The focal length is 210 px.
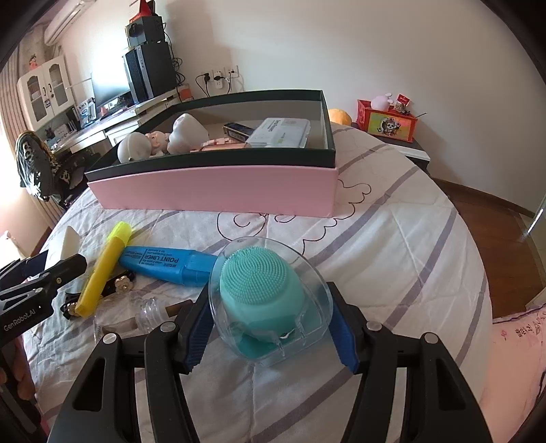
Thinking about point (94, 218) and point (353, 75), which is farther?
point (353, 75)

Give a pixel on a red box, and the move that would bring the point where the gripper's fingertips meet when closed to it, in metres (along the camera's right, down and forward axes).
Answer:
(386, 121), offset (0.641, -0.652, 0.775)

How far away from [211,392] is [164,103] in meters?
1.352

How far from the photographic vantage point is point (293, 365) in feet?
0.316

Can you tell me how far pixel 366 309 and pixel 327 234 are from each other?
64 mm

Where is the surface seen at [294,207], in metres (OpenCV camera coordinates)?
(0.020, -0.021, 0.166)

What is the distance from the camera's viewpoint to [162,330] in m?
0.069

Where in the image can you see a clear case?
(266,296)

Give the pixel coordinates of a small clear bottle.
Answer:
[150,310]

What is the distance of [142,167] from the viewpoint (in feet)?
0.527

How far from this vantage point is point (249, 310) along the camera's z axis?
9.0 cm

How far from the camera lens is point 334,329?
89mm

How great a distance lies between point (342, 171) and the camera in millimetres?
208

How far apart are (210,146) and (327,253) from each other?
0.180 metres

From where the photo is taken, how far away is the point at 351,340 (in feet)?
0.224

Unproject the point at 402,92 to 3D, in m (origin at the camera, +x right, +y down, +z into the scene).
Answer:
(0.836, -0.880, 0.891)

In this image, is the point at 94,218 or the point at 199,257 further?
the point at 94,218

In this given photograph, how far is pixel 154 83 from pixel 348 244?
1338 mm

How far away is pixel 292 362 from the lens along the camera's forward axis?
3.84 inches

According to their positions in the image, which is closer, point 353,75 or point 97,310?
point 97,310
